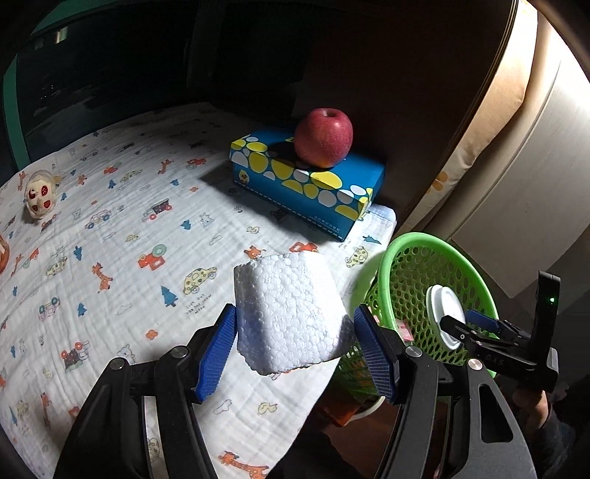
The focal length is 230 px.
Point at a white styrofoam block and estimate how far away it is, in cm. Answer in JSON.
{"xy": [290, 313], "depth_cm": 10.6}
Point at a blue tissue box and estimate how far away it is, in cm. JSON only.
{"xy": [306, 184], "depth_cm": 29.6}
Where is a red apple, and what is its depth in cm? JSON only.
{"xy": [323, 136], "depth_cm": 25.9}
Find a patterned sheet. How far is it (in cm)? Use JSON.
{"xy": [111, 258], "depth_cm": 23.9}
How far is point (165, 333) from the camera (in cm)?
20.8
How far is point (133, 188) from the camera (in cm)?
32.4
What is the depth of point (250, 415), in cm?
17.6
